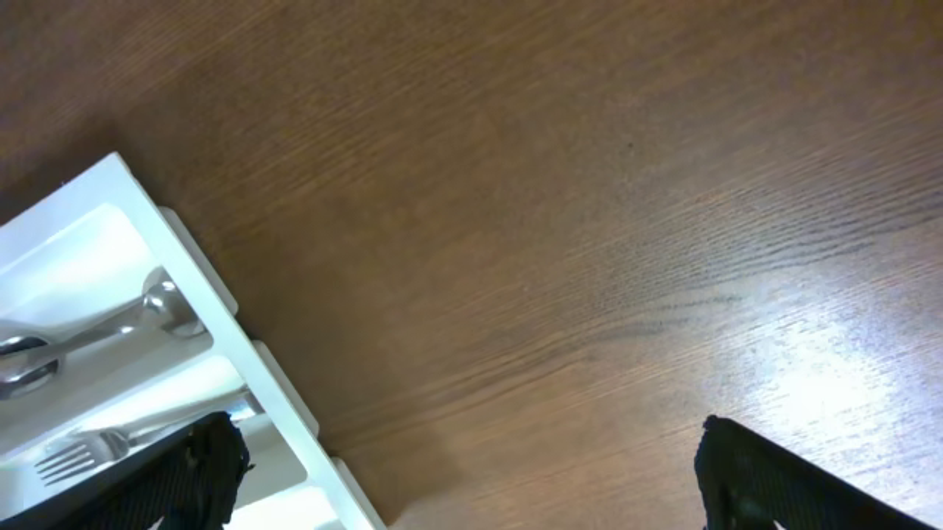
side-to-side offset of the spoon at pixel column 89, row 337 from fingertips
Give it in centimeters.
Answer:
left 27.4 cm
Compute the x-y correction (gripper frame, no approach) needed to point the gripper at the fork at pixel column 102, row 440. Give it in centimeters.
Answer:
left 26.7 cm, then down 19.0 cm
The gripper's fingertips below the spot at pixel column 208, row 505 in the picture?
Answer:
no
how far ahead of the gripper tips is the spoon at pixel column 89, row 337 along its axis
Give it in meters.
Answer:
0.214 m
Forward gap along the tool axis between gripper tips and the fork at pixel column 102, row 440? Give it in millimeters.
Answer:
186 mm
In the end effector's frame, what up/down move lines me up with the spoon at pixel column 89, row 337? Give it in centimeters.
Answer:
down 11.9 cm
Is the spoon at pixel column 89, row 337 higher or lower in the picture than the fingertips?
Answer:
higher
